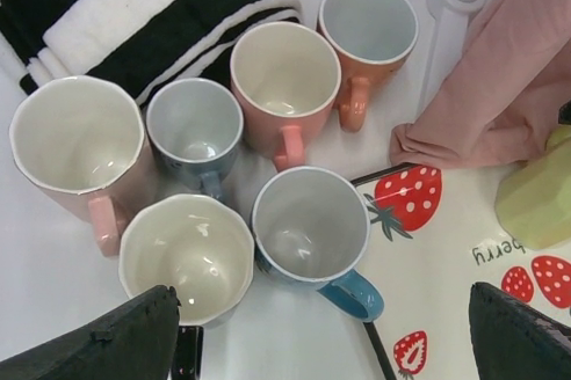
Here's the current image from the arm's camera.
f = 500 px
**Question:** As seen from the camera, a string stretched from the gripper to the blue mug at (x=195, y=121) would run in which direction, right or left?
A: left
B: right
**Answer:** A

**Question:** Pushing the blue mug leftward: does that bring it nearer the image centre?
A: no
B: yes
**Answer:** A

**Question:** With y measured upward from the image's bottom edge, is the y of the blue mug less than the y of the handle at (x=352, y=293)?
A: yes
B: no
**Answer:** B

